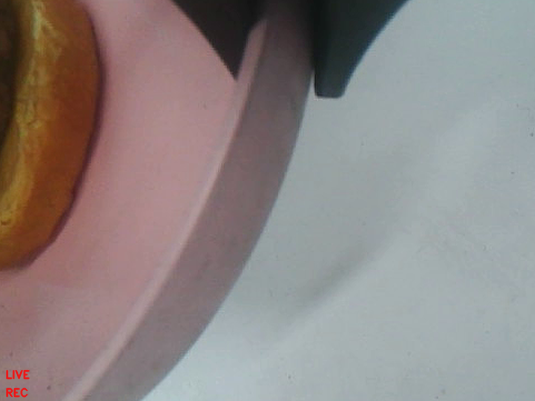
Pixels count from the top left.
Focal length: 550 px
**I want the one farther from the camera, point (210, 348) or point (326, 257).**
point (210, 348)

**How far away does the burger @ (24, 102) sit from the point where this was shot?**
roughly 5.7 inches

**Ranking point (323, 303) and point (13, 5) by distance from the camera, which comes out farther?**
point (323, 303)

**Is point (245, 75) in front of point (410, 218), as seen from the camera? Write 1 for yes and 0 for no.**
1

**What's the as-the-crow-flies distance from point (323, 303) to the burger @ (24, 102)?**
roughly 6.5 inches

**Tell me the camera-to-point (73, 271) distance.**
roughly 5.9 inches

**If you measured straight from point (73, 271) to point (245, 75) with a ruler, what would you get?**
roughly 3.5 inches

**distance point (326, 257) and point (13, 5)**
roughly 6.6 inches

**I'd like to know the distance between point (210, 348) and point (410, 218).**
roughly 5.6 inches

